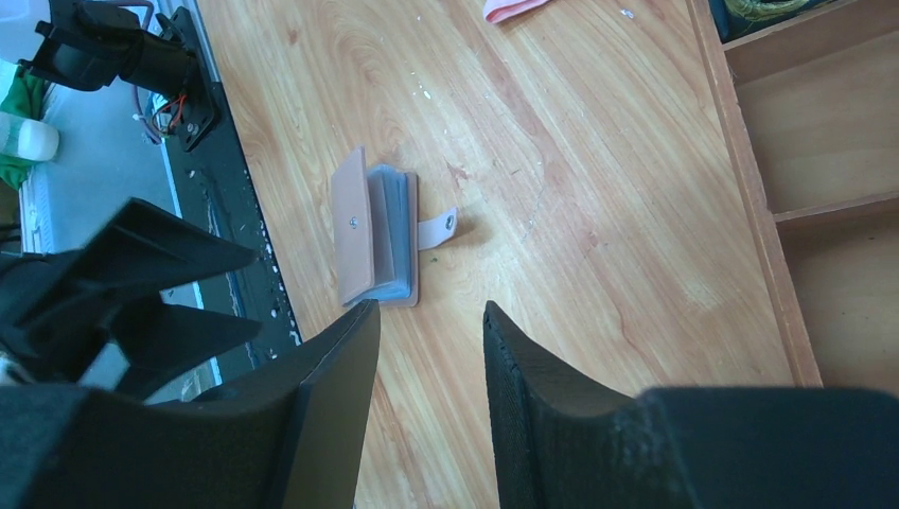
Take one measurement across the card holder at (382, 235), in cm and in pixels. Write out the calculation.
Physical span ~ 10.4 cm
Edges: (394, 169), (394, 304)
Span in pixels = 304 - 169 = 135 px
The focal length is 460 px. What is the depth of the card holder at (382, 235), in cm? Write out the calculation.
Distance from the camera = focal length * physical span / span in pixels = 460 * 10.4 / 135 = 35.4 cm
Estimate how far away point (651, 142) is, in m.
0.268
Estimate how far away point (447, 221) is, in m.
0.317
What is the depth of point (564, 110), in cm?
30.0
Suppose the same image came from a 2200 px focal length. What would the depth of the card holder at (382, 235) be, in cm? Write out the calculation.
Distance from the camera = focal length * physical span / span in pixels = 2200 * 10.4 / 135 = 169.5 cm
